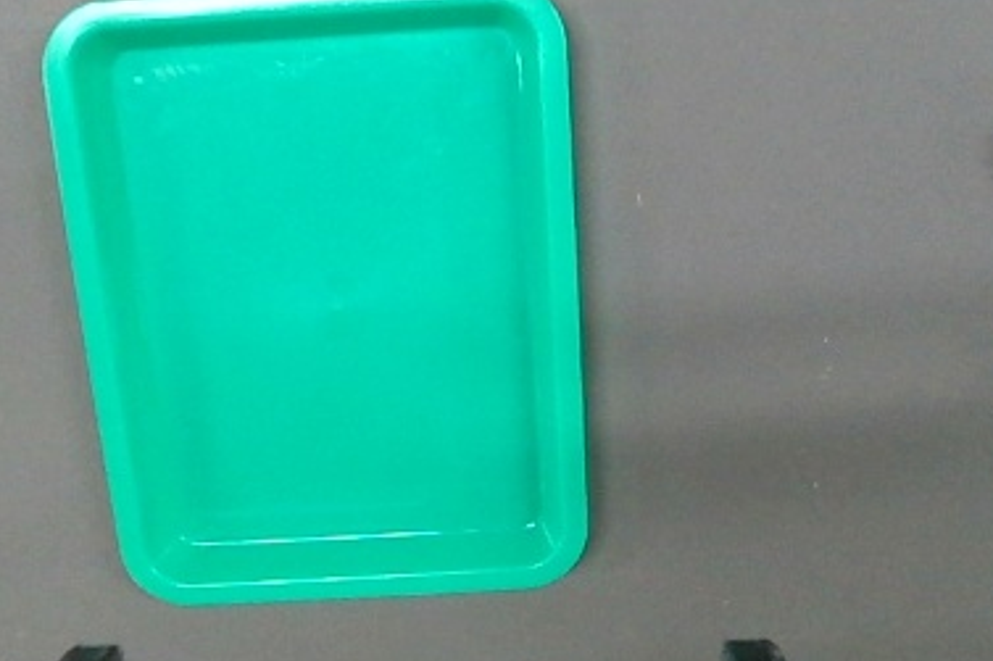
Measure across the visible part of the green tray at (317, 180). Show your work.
Physical size ≈ 26.1 cm
Opposite edges: (80, 308), (575, 277)
Apparent size = √((575 - 80)² + (308 - 277)²) = 496 px
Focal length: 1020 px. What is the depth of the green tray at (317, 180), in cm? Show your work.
Distance from the camera = focal length × physical size / apparent size = 1020 × 26.1 / 496 = 53.7 cm
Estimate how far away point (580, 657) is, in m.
0.62
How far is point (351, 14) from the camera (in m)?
0.51
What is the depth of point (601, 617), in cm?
61.1
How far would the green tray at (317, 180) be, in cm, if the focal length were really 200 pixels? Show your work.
Distance from the camera = focal length × physical size / apparent size = 200 × 26.1 / 496 = 10.5 cm
